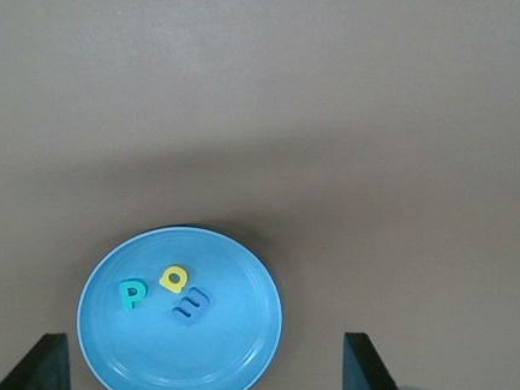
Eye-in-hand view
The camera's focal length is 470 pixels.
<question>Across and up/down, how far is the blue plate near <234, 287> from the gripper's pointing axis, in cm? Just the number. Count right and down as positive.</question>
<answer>[0.8, 8.5]</answer>
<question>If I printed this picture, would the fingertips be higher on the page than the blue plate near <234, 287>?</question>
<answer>No</answer>
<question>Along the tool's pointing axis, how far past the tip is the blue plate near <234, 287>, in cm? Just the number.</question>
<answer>29.8</answer>
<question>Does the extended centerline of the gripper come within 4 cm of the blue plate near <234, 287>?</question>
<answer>No</answer>
